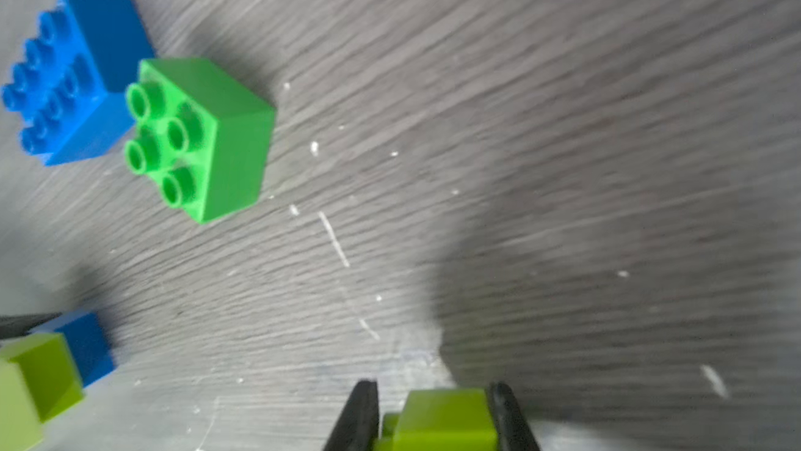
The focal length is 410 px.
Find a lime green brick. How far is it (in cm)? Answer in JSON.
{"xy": [198, 146], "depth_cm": 10.7}
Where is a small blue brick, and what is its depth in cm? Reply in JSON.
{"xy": [88, 49], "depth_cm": 12.3}
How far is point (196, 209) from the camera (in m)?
0.115
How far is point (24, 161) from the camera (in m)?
0.214
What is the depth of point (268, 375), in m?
0.151
